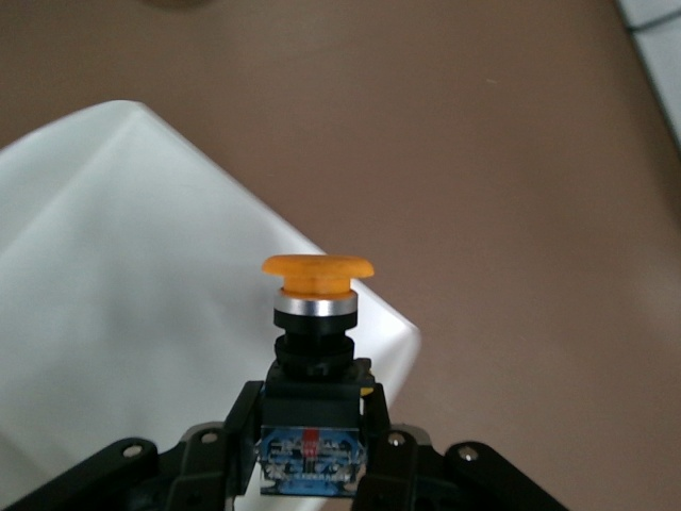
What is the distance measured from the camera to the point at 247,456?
0.13m

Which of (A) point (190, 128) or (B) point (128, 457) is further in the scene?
(A) point (190, 128)

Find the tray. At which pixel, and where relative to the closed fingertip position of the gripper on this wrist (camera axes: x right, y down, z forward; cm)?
(128, 277), offset (-13.8, -4.6, 12.0)

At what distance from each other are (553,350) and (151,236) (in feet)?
1.48

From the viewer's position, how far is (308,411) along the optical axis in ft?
0.45

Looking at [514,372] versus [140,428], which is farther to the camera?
[514,372]

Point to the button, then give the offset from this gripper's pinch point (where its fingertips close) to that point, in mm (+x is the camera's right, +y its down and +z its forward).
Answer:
(316,319), offset (2, -39, -28)

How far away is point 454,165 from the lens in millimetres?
507

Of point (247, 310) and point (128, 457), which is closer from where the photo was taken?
point (128, 457)

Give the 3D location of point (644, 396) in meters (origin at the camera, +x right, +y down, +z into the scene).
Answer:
(0.357, 0.165, 0.483)

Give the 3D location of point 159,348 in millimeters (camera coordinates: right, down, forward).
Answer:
(-126, 62, 280)

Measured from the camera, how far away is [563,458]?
0.47 meters

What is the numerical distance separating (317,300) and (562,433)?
47.3 cm

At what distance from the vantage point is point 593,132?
0.52 meters

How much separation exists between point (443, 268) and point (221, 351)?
0.978 feet

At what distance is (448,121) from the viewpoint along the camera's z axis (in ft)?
1.68

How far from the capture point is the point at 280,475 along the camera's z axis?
137 mm

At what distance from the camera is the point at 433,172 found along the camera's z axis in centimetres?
50.6

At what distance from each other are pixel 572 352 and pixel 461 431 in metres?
0.16
